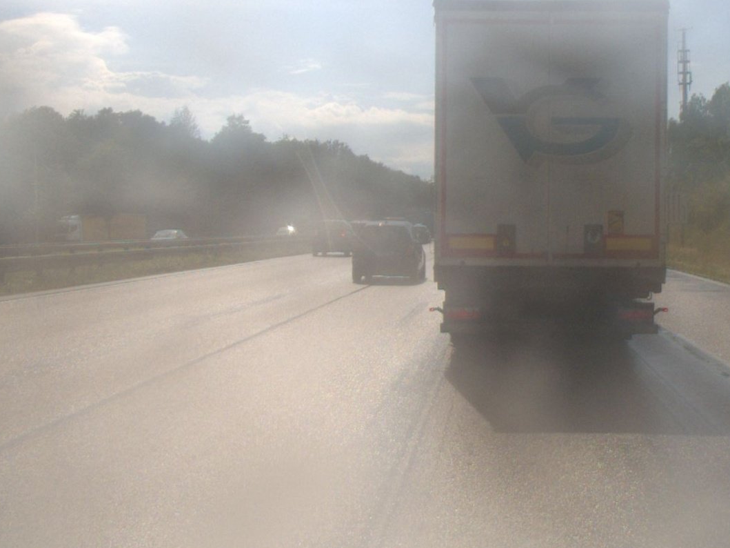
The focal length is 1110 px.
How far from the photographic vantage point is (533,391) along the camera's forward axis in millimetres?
10063

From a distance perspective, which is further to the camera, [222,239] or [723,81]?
[222,239]

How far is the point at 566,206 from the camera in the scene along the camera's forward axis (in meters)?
12.1

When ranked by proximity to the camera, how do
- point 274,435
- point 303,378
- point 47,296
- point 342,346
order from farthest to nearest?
point 47,296
point 342,346
point 303,378
point 274,435

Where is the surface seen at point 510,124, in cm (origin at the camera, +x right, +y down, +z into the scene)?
(157, -154, 1191)

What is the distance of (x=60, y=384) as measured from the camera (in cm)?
1062

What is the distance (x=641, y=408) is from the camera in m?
9.22

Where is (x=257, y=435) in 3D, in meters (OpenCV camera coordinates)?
(-0.77, 1.11, 8.23)

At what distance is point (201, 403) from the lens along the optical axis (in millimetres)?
9533

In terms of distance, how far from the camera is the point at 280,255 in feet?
165

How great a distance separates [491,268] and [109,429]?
5094 mm

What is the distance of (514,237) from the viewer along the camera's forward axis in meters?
12.1

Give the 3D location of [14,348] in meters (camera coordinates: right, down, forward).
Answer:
(-4.02, 0.81, 13.40)

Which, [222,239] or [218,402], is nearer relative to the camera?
[218,402]

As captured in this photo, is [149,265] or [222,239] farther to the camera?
[222,239]

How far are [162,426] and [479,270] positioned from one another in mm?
4654

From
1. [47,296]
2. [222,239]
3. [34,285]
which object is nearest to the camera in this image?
[47,296]

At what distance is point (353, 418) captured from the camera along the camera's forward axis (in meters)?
8.77

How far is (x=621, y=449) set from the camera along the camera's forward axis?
24.7 ft

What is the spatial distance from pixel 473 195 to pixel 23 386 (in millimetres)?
4862

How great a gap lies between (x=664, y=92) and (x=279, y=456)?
20.8 feet

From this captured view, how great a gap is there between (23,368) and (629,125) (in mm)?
6623

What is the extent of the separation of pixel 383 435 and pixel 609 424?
5.91 feet
